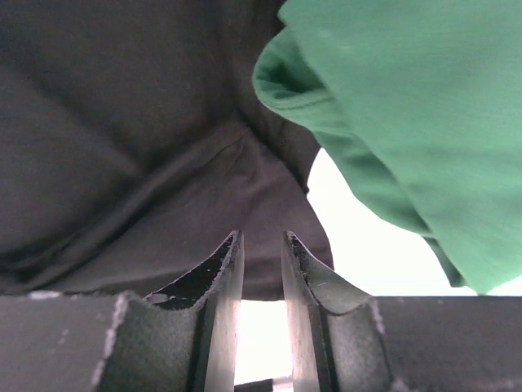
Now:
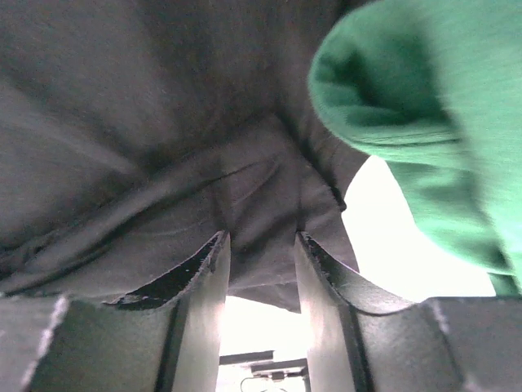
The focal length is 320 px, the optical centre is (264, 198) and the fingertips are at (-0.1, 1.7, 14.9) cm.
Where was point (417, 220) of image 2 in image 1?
[353, 189]
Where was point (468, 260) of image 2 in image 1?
[405, 225]
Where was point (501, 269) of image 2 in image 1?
[427, 233]
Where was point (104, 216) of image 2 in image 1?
[119, 209]
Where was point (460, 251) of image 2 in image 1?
[395, 216]
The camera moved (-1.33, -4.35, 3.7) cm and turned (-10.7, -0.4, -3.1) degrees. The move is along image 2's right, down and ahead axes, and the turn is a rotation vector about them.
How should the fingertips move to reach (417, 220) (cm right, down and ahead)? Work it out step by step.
In image 1: (353, 189)
Lens distortion: small
Without the rotation = (353, 189) rotated by (10.7, 0.4, 3.1) degrees = (359, 133)
Shift in y = 133 - 220 = -87 px
Pixels from centre = 133 - 198 = -65 px
Depth = (focal length × move down - pixels from centre × move ahead) / shift = (320 × (-4.35) - (-65) × 3.7) / (-87) = (-1392 - (-240.5)) / (-87) = -1151.5 / (-87) = 13.2 cm
Right of the camera = (x - centre x) × depth / focal length = (417 - 264) × 13.2 / 320 = 6.3 cm
Down from the camera = (y - centre y) × depth / focal length = (220 - 198) × 13.2 / 320 = 0.9 cm
Offset = (right, down, depth) - fingertips = (6.3, 0.9, 13.2) - (-0.1, 1.7, 14.9) = (6.4, -0.8, -1.7) cm
Between the fingers? no
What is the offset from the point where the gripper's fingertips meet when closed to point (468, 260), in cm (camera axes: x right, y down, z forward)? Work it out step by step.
In image 1: (405, 225)
Lens distortion: small
Without the rotation = (405, 225) rotated by (10.7, 0.4, 3.1) degrees = (408, 173)
Shift in y = 173 - 260 = -87 px
Pixels from centre = 173 - 198 = -25 px
Depth = (focal length × move down - pixels from centre × move ahead) / shift = (320 × (-4.35) - (-25) × 3.7) / (-87) = (-1392 - (-92.5)) / (-87) = -1299.5 / (-87) = 14.9 cm
Right of the camera = (x - centre x) × depth / focal length = (468 - 264) × 14.9 / 320 = 9.5 cm
Down from the camera = (y - centre y) × depth / focal length = (260 - 198) × 14.9 / 320 = 2.9 cm
Offset = (right, down, depth) - fingertips = (9.5, 2.9, 14.9) - (-0.1, 1.7, 14.9) = (9.6, 1.2, 0.0) cm
Between the fingers? no
